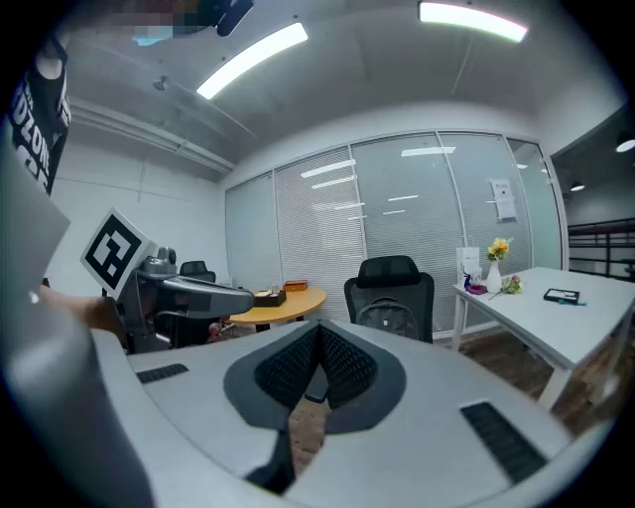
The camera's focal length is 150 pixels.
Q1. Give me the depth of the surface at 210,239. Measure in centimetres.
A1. 219cm

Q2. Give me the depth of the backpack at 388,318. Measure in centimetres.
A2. 67cm

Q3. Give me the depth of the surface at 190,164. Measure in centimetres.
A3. 197cm

